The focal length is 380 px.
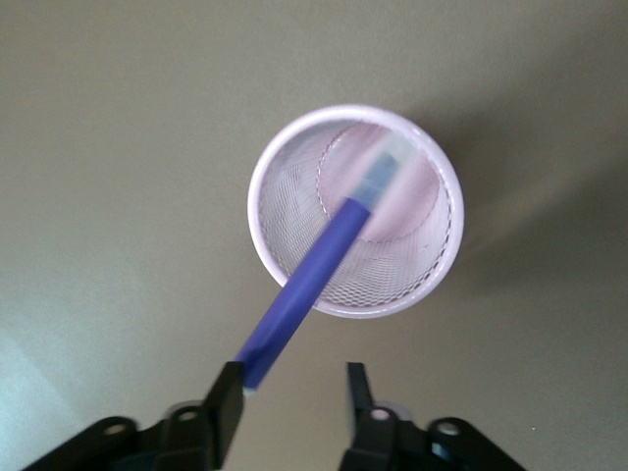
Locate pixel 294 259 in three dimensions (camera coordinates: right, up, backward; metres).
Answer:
(-0.011, -0.010, -0.192)

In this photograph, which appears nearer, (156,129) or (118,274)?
(156,129)

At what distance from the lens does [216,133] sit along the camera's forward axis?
0.264m

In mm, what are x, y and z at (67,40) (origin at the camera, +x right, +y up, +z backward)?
(-181, 144, -273)

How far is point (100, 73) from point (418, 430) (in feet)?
1.000

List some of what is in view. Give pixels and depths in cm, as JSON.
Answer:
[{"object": "pink holder", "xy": [284, 216], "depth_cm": 19.9}]

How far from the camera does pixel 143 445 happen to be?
4.25 inches

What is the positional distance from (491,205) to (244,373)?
0.563 ft

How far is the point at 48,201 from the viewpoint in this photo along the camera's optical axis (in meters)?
0.325

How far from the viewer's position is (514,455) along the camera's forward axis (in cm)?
27.8

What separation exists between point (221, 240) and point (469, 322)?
0.187 meters

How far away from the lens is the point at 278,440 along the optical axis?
337 millimetres

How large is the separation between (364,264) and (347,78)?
11.3 centimetres

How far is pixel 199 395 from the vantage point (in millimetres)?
347

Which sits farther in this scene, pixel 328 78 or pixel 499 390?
pixel 499 390

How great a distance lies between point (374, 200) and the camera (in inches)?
6.54

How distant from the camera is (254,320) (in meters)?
0.304
